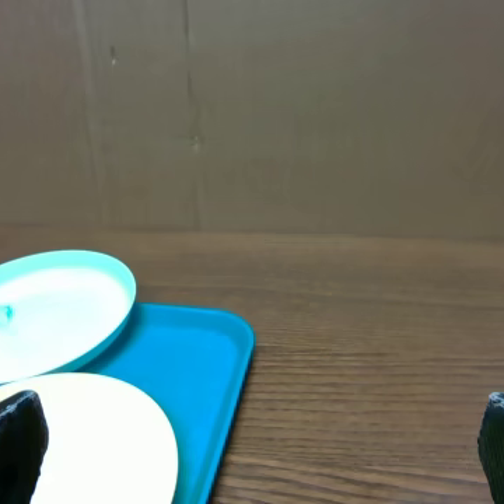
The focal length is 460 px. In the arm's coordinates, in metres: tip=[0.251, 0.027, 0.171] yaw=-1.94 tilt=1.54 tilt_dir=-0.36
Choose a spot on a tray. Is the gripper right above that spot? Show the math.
Tray: pixel (216, 356)
Going straight down, the gripper lands: below the image
Gap right in the image: about -0.044 m
Gap up in the image: about 0.238 m
Image right, in the arm's axes = (cos(yaw), sin(yaw)) = (cos(-1.94), sin(-1.94)) = (-0.361, -0.933)
Image up, in the arm's axes = (-sin(yaw), cos(yaw)) = (0.933, -0.361)
Move = gap right * image right + gap up * image up = -0.044 * (-0.361, -0.933) + 0.238 * (0.933, -0.361) = (0.238, -0.045) m
New position = tip + move = (0.251, 0.027) + (0.238, -0.045) = (0.489, -0.018) m
Distance to move = sqrt(0.238^2 + (-0.045)^2) = 0.242 m
Lined up (within 0.02 m)? 0.242 >= 0.02, so no
